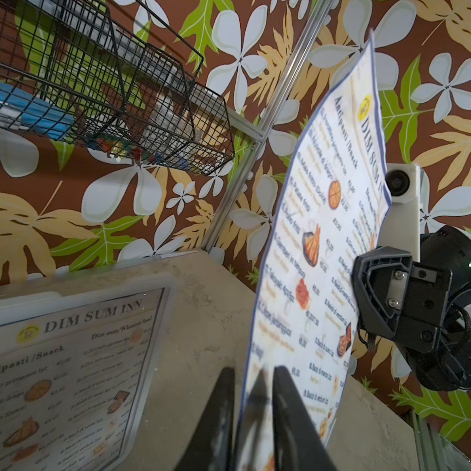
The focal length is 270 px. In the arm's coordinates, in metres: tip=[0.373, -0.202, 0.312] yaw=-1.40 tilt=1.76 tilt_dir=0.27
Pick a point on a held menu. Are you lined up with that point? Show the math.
Held menu: at (315, 254)
Going straight down, the gripper lands at: (257, 379)
Error right in the image: about 0.011 m
Error up in the image: about 0.039 m
Image right, in the arm's axes = (cos(yaw), sin(yaw)) = (cos(-1.40), sin(-1.40)) = (0.170, -0.985)
Image up, in the arm's axes = (-sin(yaw), cos(yaw)) = (0.985, 0.170)
Move = error right * image right + error up * image up = 0.011 * (0.170, -0.985) + 0.039 * (0.985, 0.170) = (0.040, -0.004) m
Goal = tip + move = (0.373, -0.202) + (0.040, -0.004) = (0.413, -0.206) m
Length of the move = sqrt(0.040^2 + (-0.004)^2) = 0.040 m
Lined up (within 0.02 m)? 0.040 >= 0.02, so no
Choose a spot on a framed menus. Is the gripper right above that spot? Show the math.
Framed menus: at (59, 372)
Going straight down, the gripper lands at: (257, 379)
Error right in the image: about -0.099 m
Error up in the image: about 0.092 m
Image right, in the arm's axes = (cos(yaw), sin(yaw)) = (cos(-1.40), sin(-1.40)) = (0.170, -0.985)
Image up, in the arm's axes = (-sin(yaw), cos(yaw)) = (0.985, 0.170)
Move = error right * image right + error up * image up = -0.099 * (0.170, -0.985) + 0.092 * (0.985, 0.170) = (0.074, 0.113) m
Goal = tip + move = (0.373, -0.202) + (0.074, 0.113) = (0.447, -0.089) m
Length of the move = sqrt(0.074^2 + 0.113^2) = 0.135 m
Lined up (within 0.02 m)? 0.135 >= 0.02, so no
